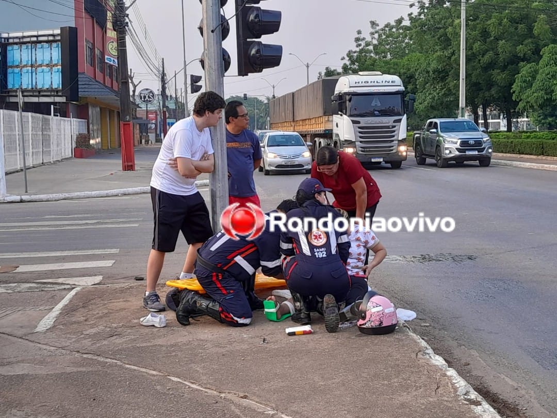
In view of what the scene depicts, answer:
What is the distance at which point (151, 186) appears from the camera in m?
5.88

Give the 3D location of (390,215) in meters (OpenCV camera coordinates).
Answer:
(2.09, 0.12, 12.17)

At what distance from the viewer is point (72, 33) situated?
34094mm

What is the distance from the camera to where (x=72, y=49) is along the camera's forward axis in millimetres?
34219

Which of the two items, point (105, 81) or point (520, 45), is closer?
point (520, 45)

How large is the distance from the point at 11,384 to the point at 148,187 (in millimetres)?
14540

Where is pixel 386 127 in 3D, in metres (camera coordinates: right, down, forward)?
(3.95, -3.00, 23.94)

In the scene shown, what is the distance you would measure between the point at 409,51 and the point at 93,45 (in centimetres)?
4528

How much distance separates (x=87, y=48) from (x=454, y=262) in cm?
3638

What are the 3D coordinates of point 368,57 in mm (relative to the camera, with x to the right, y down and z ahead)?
(9717, -16400, 70375)

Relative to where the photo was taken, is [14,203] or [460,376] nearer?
[460,376]

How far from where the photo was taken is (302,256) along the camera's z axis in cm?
527

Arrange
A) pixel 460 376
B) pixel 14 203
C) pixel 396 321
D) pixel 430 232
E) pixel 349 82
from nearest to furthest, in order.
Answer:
1. pixel 460 376
2. pixel 396 321
3. pixel 430 232
4. pixel 14 203
5. pixel 349 82

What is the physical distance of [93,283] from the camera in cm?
725

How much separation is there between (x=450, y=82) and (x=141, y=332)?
41934 millimetres

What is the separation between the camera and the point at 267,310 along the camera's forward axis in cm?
552

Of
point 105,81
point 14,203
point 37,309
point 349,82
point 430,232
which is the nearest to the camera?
point 37,309

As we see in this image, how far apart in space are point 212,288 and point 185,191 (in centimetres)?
97

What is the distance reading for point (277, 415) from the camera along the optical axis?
3.68 meters

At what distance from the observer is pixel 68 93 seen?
1336 inches

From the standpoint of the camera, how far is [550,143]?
27.1 meters

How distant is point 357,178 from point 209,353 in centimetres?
240

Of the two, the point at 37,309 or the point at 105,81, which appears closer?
the point at 37,309
